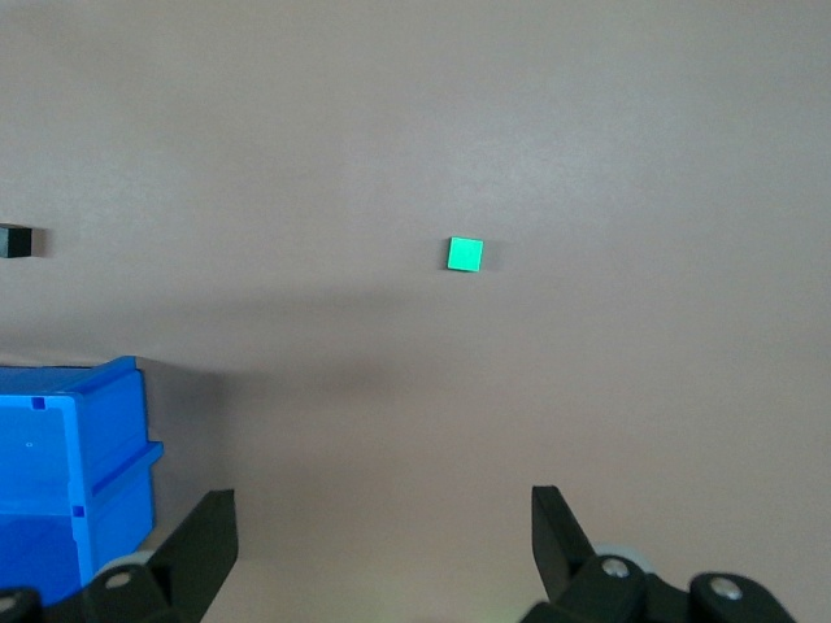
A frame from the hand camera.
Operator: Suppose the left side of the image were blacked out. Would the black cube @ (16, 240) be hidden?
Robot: Yes.
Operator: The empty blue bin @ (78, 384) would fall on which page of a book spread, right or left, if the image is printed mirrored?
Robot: Right.
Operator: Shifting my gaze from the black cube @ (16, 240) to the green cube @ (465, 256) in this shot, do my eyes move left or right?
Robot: Right.
